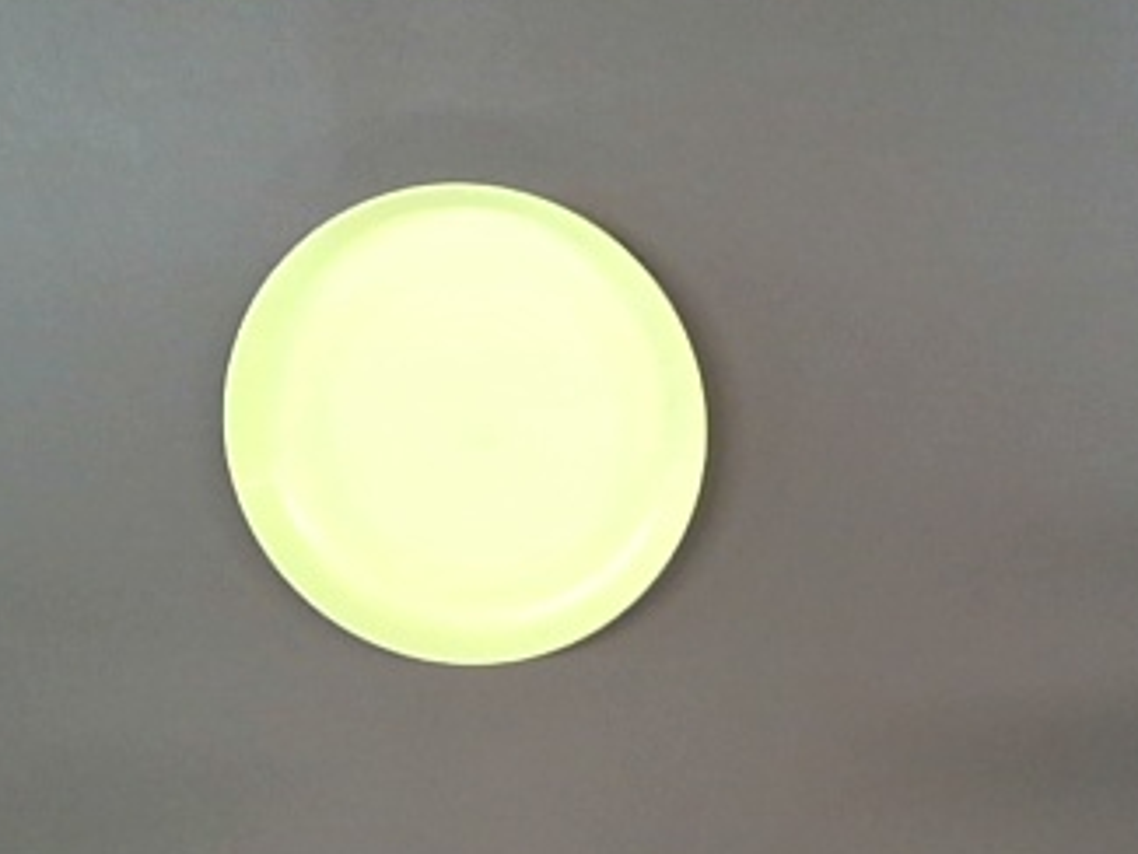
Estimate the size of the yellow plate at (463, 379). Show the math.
Actual size: about 18.4 cm
Opposite edges: (225, 425), (705, 425)
Size in pixels = 705 - 225 = 480 px
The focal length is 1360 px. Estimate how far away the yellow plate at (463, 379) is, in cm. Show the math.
Depth = focal length * actual size / size in pixels = 1360 * 18.4 / 480 = 52.1 cm
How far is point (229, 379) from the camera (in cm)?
51.4
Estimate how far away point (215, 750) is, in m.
0.563
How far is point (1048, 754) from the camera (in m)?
0.561
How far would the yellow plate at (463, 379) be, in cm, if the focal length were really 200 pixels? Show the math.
Depth = focal length * actual size / size in pixels = 200 * 18.4 / 480 = 7.7 cm
